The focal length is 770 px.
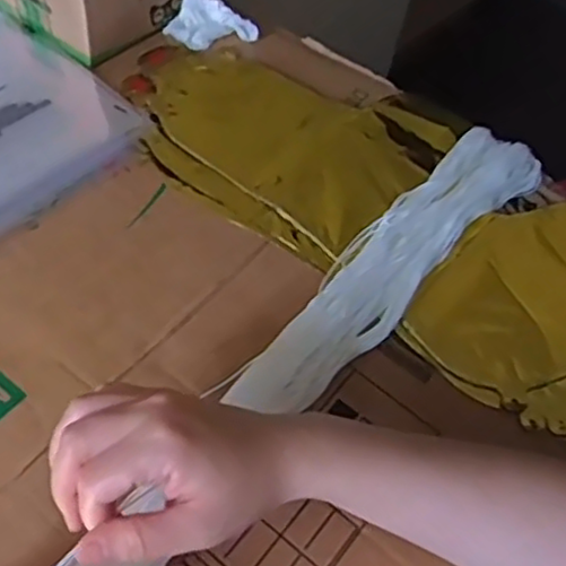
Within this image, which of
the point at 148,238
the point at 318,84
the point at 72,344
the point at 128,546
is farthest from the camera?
the point at 318,84

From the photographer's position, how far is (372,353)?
0.495m

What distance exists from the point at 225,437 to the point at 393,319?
19.7cm

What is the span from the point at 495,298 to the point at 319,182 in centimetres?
14.6

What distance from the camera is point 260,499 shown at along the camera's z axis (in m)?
0.340

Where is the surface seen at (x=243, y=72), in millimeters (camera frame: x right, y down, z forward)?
(-32, -169, 620)

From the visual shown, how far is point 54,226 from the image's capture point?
0.522 m

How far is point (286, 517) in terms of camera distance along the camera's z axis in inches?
16.89

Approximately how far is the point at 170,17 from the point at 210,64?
6.7cm

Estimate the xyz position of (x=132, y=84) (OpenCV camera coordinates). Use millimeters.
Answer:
(-123, -162, 625)

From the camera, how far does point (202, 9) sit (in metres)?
0.654

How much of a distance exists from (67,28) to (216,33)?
0.126m

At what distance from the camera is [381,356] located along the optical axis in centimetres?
49.5

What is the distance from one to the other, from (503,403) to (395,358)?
0.238ft

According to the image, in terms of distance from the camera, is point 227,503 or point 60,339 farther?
point 60,339

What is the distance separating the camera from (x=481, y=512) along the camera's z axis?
0.389 m

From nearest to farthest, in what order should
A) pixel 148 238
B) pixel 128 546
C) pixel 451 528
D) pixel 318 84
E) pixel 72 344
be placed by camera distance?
pixel 128 546, pixel 451 528, pixel 72 344, pixel 148 238, pixel 318 84

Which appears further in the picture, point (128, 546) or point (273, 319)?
point (273, 319)

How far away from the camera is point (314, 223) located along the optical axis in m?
0.547

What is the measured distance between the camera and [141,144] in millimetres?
572

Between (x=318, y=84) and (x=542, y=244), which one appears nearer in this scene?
(x=542, y=244)

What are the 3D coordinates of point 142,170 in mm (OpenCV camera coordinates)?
(-103, -83, 562)

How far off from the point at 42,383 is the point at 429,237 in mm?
271
